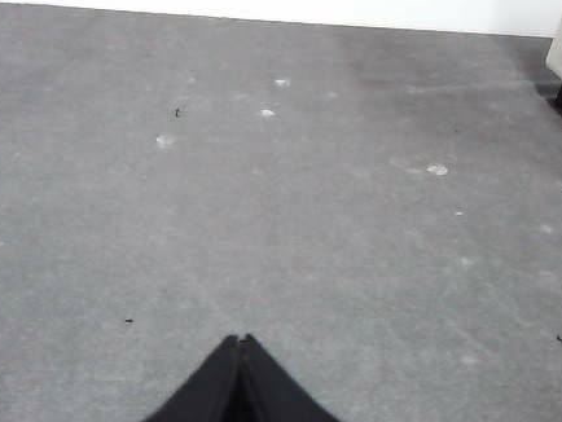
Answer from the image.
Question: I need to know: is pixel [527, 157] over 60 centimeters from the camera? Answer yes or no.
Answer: No

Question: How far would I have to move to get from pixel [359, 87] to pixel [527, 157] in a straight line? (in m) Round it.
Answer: Straight line: 0.17 meters.

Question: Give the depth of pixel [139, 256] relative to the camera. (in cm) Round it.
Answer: 33 centimeters, roughly.

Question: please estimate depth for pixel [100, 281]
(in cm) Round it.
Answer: Somewhere near 31 centimeters.

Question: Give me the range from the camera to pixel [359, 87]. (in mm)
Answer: 570 millimeters from the camera.

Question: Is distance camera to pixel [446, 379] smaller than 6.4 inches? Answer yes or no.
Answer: No

